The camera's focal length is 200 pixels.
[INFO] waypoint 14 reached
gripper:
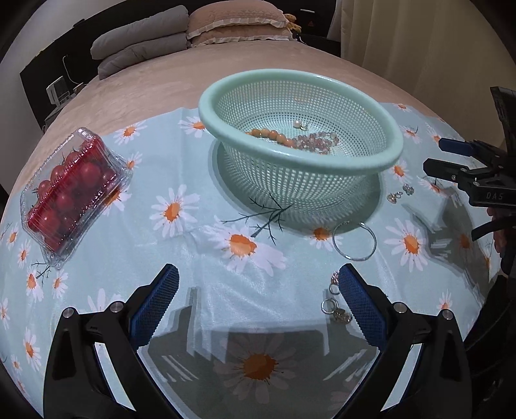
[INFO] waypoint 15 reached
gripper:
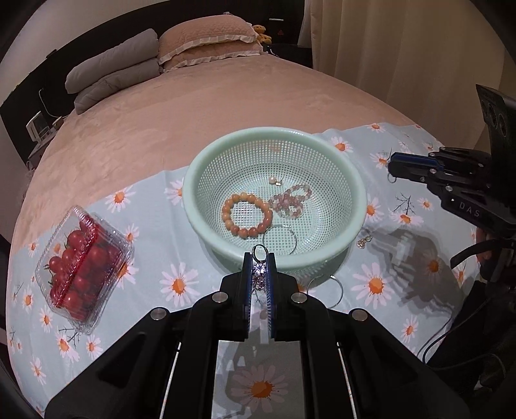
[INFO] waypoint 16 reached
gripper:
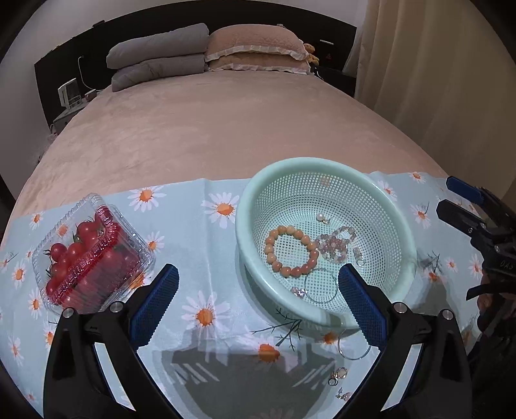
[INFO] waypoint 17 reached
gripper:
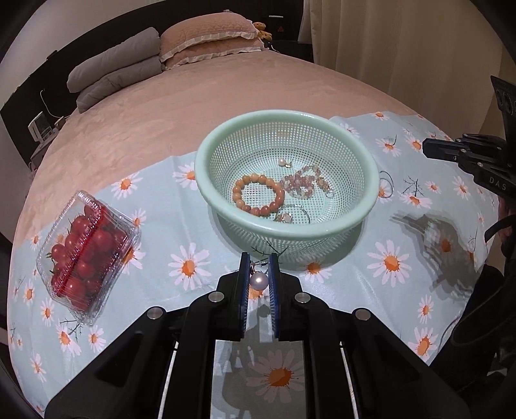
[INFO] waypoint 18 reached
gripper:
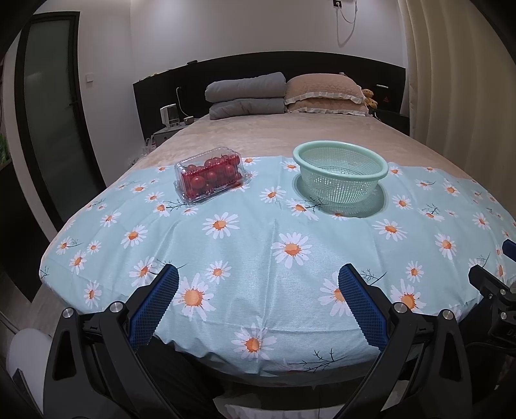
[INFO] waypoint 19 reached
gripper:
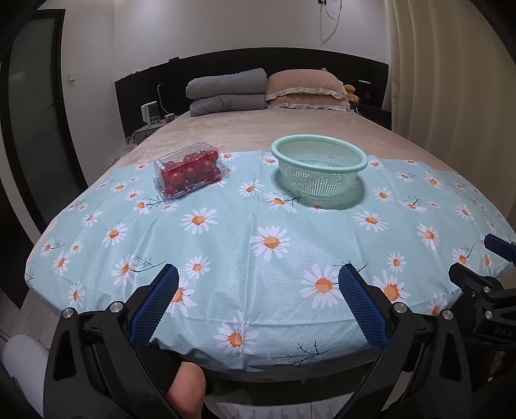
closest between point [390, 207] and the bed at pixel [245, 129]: Point [390, 207]
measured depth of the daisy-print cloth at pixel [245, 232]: 31 centimetres
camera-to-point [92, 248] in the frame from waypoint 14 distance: 15 centimetres
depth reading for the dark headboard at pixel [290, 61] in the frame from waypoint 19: 148 centimetres
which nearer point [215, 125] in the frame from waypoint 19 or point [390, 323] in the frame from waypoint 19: Point [390, 323] in the frame from waypoint 19
